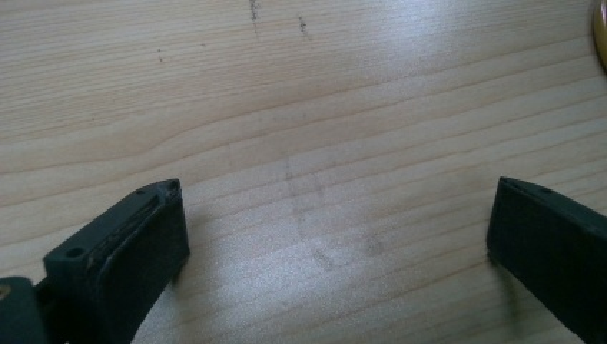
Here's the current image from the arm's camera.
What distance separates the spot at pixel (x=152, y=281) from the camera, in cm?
7.7 cm or so.
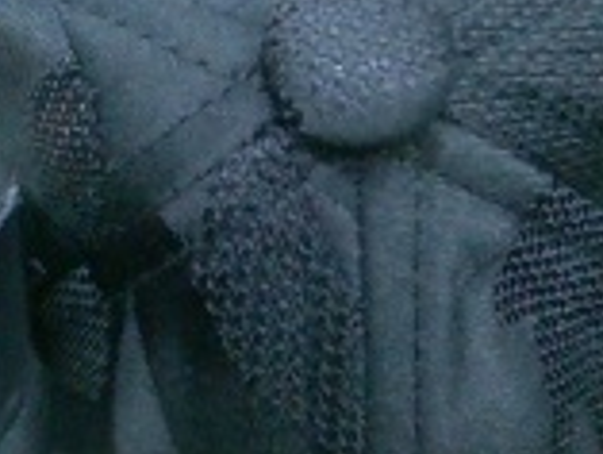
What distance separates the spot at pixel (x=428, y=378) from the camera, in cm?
10.1 cm or so.
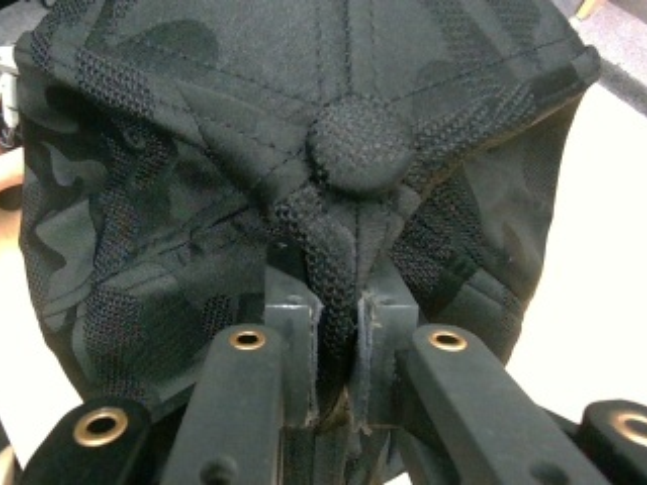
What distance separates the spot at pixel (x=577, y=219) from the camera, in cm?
39.8 cm or so.
